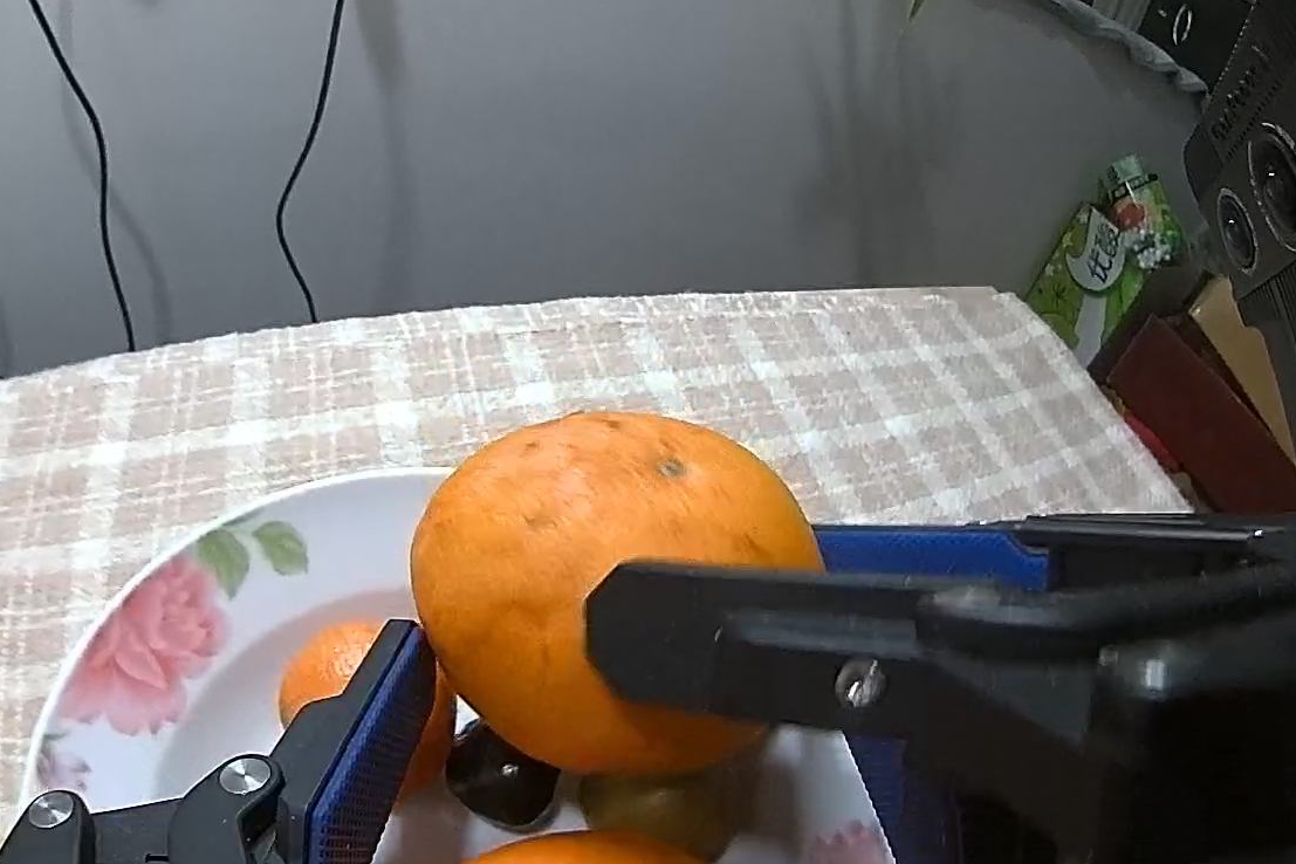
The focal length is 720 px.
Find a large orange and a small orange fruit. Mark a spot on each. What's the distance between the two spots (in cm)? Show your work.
Large orange: at (560, 501), depth ≈ 10.2 cm
Small orange fruit: at (331, 655), depth ≈ 12.8 cm
Offset across the image ≈ 5.9 cm
Depth offset = 12.8 - 10.2 = 2.6 cm
Straight-line distance = sqrt(offset across the image^2 + depth offset^2) = sqrt(5.9^2 + 2.6^2) = 6.4 cm
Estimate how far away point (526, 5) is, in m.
0.342
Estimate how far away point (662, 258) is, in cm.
52.4
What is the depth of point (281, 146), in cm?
34.6
